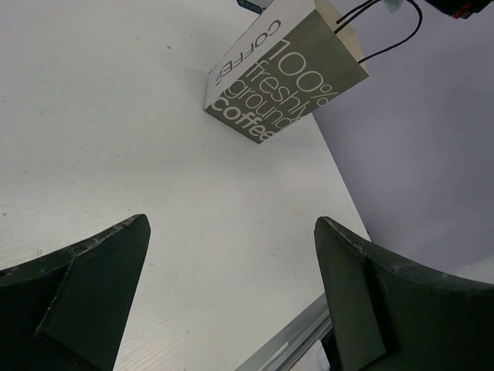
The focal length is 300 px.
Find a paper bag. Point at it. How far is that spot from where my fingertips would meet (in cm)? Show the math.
Where the fingertips would meet: at (230, 222), depth ≈ 14.9 cm
Paper bag: at (282, 85), depth ≈ 45.0 cm
Ahead = object depth − fingertip depth = 45.0 − 14.9 = 30.1 cm
Right of the fingertips ≈ 6.6 cm
Down from the fingertips ≈ -17.0 cm
Distance = √(ahead² + right² + down²) = √(30.1² + 6.6² + (-17.0)²) = 35.2 cm
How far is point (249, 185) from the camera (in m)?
0.508
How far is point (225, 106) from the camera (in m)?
0.490
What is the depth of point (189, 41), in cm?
54.3
